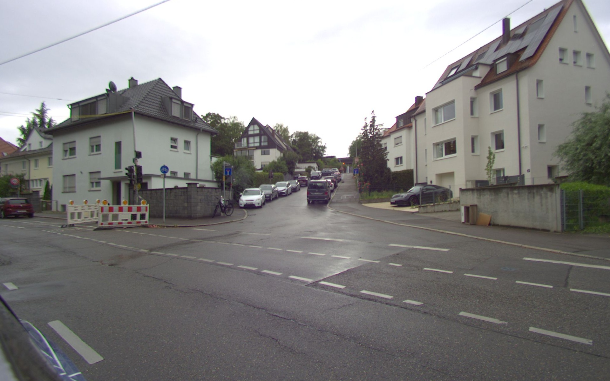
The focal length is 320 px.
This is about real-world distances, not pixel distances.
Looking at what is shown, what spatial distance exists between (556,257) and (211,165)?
28.5 metres

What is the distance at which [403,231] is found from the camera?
11.2m

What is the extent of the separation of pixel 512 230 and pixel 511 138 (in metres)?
14.9

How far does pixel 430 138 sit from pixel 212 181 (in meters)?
19.6

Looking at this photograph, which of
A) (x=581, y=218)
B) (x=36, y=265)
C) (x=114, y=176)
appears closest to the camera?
(x=36, y=265)

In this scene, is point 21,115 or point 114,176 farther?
point 114,176

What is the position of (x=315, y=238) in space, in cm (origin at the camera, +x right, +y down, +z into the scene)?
(50, 152, 1005)

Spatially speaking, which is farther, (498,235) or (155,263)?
(155,263)

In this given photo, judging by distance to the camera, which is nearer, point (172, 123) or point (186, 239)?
point (186, 239)

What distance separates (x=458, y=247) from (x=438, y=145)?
23.1 metres

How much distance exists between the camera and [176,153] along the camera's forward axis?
91.0ft

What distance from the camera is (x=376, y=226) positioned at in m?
13.1

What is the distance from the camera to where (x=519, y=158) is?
21938mm

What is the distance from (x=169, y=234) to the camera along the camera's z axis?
1246cm

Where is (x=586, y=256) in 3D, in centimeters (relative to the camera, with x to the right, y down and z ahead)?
(598, 136, 662)

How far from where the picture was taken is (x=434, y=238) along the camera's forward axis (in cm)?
915

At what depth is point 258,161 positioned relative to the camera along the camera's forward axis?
226 feet

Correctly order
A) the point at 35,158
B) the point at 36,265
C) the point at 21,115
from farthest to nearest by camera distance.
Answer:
1. the point at 35,158
2. the point at 21,115
3. the point at 36,265

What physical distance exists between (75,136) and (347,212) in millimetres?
25218

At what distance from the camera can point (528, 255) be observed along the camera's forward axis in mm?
6800

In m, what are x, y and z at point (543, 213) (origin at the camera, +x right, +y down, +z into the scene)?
(8.10, 0.78, 10.58)

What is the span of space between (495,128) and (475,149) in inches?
88.1

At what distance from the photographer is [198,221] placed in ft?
54.8
